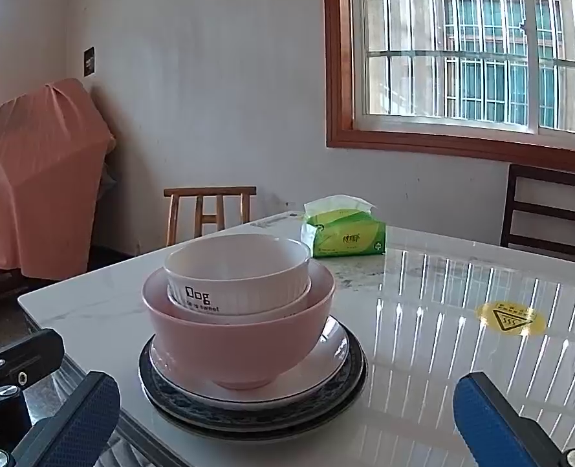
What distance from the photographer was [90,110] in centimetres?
224.5

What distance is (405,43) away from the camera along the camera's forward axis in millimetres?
1453

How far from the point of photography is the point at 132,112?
2.200 meters

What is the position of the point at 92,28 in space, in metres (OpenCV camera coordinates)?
(-1.361, -1.472, 2.304)

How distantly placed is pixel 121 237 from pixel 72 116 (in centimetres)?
87.1

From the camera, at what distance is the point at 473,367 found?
0.349 metres

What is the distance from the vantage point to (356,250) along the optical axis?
0.678 meters

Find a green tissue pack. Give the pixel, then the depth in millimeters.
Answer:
(343, 225), 675 millimeters

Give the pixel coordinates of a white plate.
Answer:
(327, 348)

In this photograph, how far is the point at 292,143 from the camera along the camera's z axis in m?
1.632

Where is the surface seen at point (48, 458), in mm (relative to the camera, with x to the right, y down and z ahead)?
(-52, 48, 64)

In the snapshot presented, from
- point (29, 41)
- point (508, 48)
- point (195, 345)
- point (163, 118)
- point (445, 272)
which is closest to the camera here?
point (195, 345)

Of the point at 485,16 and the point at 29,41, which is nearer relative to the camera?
the point at 485,16

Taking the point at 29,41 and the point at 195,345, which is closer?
the point at 195,345

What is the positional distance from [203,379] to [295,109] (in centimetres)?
144.7

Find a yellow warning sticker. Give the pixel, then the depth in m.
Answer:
(509,320), 0.437 m

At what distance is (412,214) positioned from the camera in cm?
139.5

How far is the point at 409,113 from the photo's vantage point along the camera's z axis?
151.7cm

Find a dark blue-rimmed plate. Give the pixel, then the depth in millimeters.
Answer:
(159,390), 289 millimeters

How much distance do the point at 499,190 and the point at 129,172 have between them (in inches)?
80.55

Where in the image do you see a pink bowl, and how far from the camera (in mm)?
(237, 345), 250 mm

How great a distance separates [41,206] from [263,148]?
129.0 centimetres
